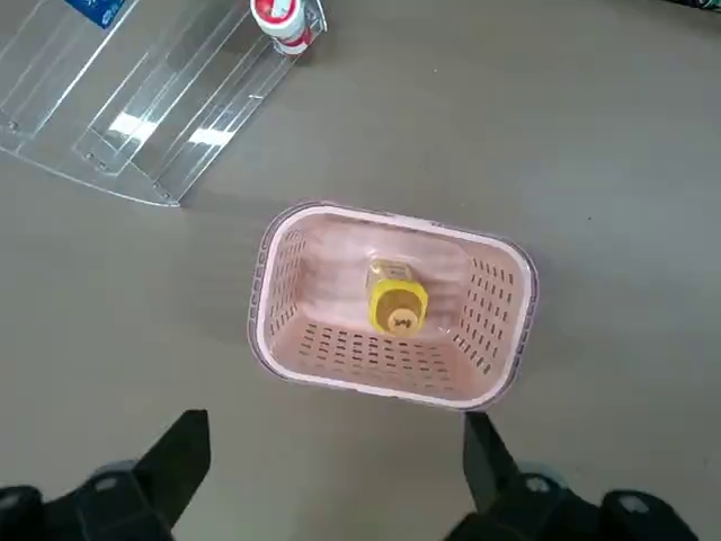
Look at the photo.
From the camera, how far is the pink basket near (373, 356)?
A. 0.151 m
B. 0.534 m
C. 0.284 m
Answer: B
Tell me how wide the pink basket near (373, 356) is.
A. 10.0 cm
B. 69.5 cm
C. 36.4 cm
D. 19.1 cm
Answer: D
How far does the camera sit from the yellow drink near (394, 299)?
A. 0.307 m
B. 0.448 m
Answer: B
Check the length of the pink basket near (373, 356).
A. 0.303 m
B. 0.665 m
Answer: A
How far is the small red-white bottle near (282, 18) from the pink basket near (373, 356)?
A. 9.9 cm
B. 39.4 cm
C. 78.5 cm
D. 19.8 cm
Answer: B
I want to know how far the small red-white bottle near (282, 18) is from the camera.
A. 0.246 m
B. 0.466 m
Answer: B
